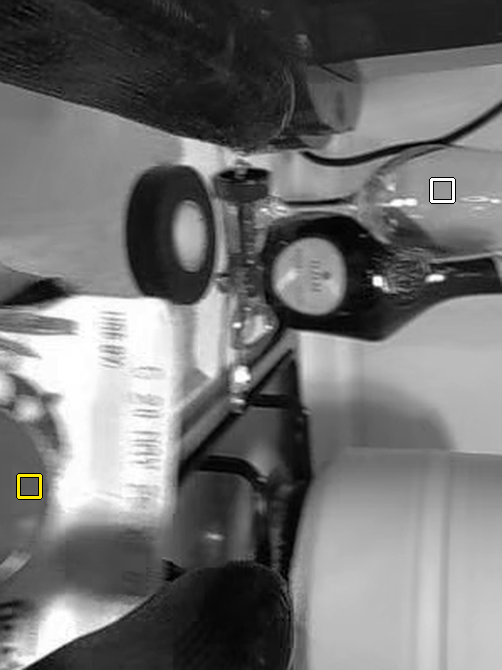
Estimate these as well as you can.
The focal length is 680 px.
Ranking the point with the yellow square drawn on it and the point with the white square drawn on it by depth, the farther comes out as the point with the white square drawn on it.
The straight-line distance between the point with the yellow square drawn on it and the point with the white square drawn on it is 389 mm.
